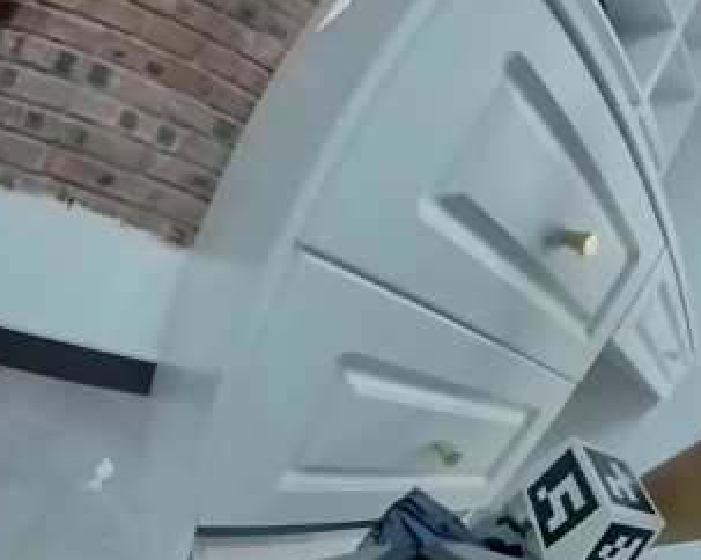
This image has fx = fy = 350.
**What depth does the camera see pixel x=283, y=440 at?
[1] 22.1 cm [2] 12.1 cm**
[1]

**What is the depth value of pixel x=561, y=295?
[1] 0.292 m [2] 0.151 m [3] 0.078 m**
[1]

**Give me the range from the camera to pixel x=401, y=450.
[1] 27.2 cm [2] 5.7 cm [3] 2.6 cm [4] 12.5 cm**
[1]

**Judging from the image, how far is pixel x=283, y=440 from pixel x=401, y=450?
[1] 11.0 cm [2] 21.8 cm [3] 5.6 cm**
[1]

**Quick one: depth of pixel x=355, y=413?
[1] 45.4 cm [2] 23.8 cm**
[2]

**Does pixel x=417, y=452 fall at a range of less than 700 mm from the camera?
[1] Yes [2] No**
[1]

